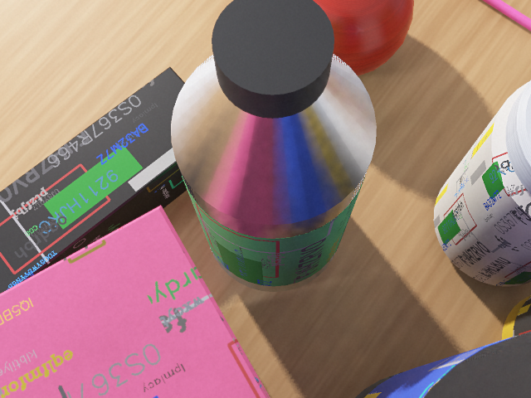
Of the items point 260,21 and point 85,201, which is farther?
point 85,201

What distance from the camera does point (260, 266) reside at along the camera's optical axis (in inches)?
10.03

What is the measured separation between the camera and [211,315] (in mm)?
139

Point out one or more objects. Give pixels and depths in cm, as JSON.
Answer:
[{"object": "bottle", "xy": [273, 143], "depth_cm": 17.7}]

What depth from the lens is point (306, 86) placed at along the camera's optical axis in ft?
0.509

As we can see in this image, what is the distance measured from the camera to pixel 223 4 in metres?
0.356

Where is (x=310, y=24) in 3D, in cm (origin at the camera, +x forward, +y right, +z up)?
(16.0, 1.1, 4.3)

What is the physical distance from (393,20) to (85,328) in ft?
0.699

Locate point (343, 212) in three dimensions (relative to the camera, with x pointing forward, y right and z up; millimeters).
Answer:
(218, 26, -5)

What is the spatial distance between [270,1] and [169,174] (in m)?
0.142

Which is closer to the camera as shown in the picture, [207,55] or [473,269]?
[473,269]

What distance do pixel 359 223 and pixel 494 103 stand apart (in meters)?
0.096

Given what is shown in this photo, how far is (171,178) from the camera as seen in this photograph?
0.974 feet

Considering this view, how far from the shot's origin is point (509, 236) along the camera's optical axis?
242 mm

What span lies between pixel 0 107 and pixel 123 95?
64 mm

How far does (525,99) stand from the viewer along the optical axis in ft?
0.694

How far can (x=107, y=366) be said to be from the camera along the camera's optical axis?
136 millimetres

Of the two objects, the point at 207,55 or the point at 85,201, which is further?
the point at 207,55
